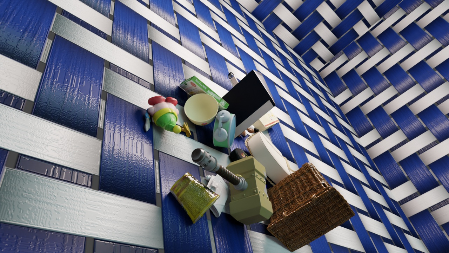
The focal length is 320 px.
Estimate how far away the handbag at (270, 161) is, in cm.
125.4
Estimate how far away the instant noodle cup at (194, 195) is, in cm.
84.4
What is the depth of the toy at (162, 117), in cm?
97.3
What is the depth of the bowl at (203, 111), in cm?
114.2
